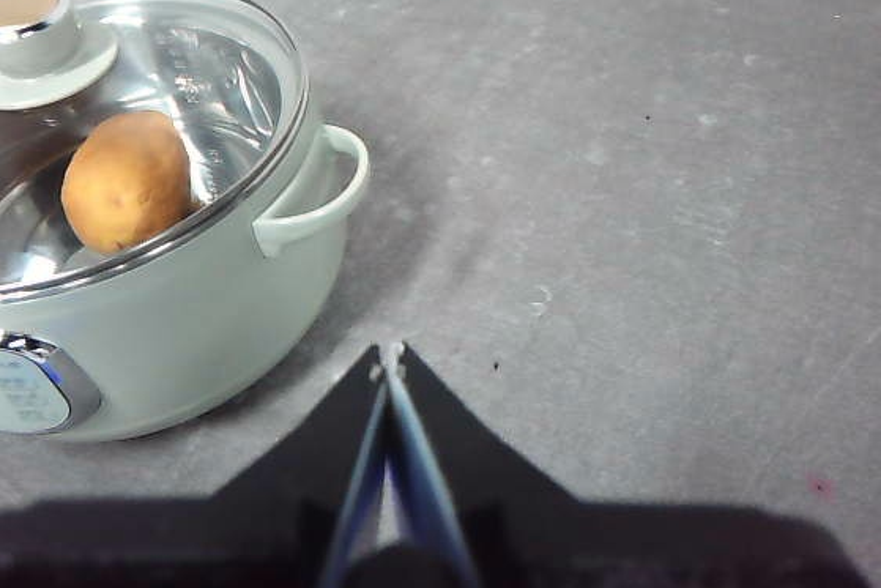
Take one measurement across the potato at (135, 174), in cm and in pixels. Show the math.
Actual size ≈ 6.8 cm
Endpoints: (64, 210), (184, 150)
Size in the image = √((184 - 64)² + (210 - 150)²) = 134 px
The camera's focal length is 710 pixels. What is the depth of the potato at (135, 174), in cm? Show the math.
Depth = focal length · actual size / size in the image = 710 · 6.8 / 134 = 36.0 cm
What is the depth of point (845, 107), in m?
0.504
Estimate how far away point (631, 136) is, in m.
0.506
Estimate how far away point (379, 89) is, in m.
0.576
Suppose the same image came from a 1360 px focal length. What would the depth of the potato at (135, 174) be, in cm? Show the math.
Depth = focal length · actual size / size in the image = 1360 · 6.8 / 134 = 69.0 cm
